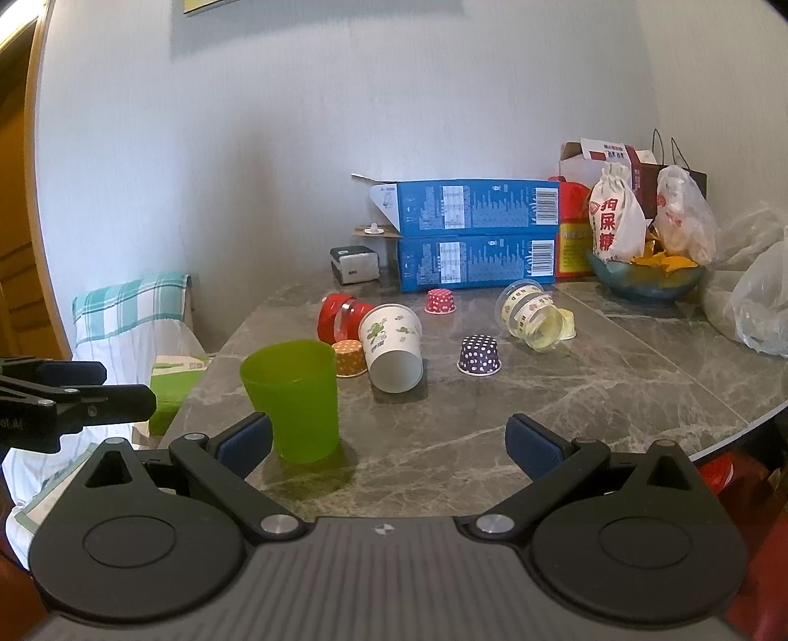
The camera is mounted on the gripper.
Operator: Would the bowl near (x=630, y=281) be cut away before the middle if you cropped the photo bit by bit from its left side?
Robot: no
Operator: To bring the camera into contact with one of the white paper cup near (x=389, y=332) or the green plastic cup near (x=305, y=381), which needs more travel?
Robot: the white paper cup
